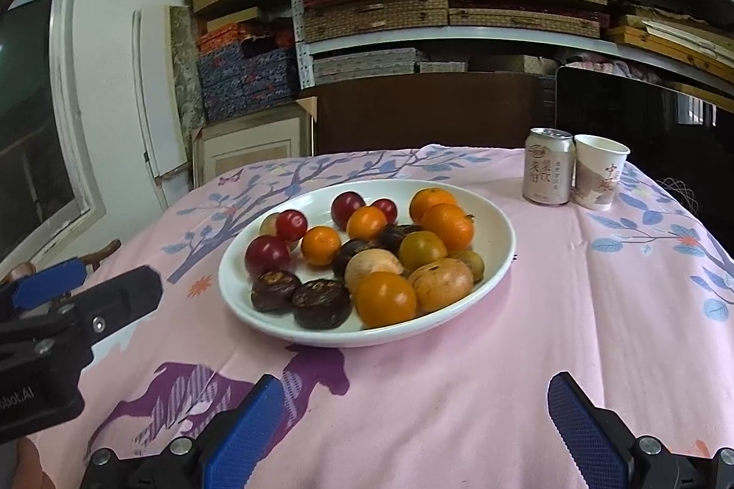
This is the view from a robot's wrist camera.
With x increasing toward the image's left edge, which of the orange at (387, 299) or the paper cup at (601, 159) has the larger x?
the orange
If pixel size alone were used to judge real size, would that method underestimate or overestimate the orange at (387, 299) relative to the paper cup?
overestimate
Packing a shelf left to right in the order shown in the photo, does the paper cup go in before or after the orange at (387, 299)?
after
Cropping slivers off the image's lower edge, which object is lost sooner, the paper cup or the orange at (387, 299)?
the orange
